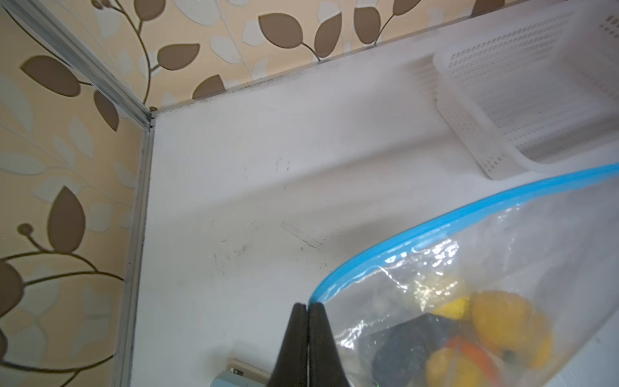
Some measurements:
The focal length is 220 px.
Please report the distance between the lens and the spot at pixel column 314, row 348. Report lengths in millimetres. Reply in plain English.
69mm.
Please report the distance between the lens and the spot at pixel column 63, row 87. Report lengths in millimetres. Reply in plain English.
432mm.
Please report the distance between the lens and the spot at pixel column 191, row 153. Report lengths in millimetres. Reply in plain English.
515mm.
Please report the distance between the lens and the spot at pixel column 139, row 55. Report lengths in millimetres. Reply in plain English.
500mm.
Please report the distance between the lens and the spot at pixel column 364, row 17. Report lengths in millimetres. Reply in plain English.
545mm.
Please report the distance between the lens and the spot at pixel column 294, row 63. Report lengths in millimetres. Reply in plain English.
600mm.
